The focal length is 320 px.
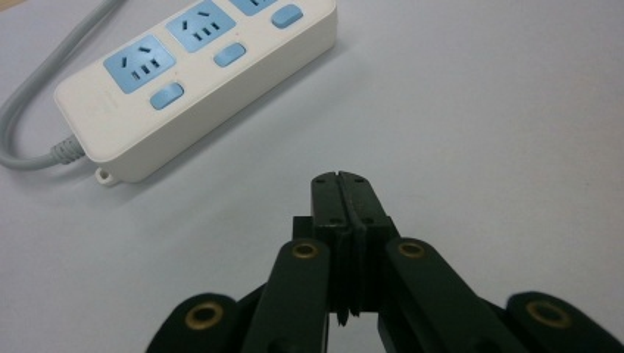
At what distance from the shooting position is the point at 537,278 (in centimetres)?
15.1

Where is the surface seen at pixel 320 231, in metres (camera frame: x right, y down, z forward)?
(0.002, 0.014, 0.081)

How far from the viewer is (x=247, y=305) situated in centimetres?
6.2

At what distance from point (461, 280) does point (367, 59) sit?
18.0 cm

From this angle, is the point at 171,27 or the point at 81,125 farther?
the point at 171,27

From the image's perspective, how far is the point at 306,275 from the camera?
0.210 ft

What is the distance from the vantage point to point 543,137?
0.593 ft

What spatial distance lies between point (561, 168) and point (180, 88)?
0.213 metres

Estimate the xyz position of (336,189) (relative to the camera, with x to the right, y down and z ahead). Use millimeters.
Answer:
(8, 4, 105)

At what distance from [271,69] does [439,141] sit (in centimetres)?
10.7

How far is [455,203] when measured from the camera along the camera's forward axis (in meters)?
0.168

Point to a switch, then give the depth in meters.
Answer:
(165,94), 0.174 meters

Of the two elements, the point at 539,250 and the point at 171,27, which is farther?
the point at 171,27

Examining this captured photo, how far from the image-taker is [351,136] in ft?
0.621

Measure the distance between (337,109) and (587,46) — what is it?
16.9cm

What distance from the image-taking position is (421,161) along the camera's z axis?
7.07 inches

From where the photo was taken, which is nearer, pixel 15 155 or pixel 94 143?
pixel 94 143

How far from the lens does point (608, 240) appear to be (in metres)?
0.156
